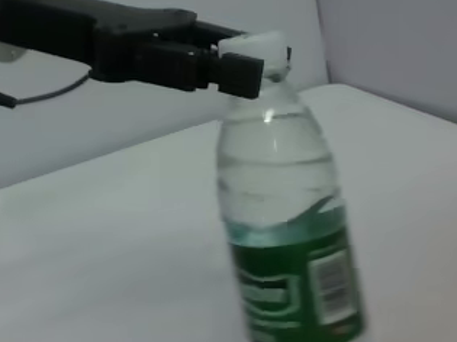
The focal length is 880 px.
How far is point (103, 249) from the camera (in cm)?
72.1
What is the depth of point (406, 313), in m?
0.545
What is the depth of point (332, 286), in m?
0.427
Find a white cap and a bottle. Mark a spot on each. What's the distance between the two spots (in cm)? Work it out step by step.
White cap: at (269, 45), depth ≈ 41.9 cm
Bottle: at (282, 207), depth ≈ 41.9 cm
Gap across the image ≈ 7.8 cm
Depth gap = 41.9 - 41.9 = 0.0 cm
Total distance = √(gap across the image² + depth gap²) = √(7.8² + 0.0²) = 7.8 cm
